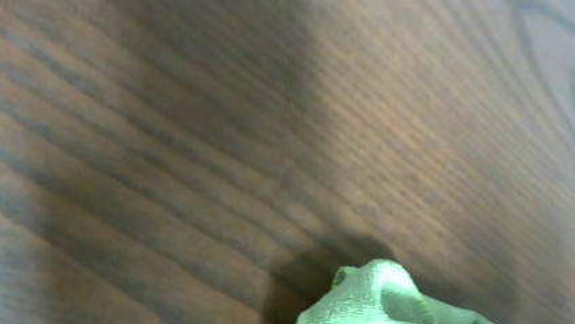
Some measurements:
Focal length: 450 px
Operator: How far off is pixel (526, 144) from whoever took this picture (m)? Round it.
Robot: Roughly 0.29 meters
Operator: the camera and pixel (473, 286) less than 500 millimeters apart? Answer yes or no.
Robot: Yes
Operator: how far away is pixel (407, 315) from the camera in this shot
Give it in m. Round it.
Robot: Roughly 0.19 meters
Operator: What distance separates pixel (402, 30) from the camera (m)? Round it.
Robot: Roughly 0.23 meters
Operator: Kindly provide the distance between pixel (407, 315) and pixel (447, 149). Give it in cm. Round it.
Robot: Roughly 10 centimeters
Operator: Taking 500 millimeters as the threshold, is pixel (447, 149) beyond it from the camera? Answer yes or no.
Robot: No
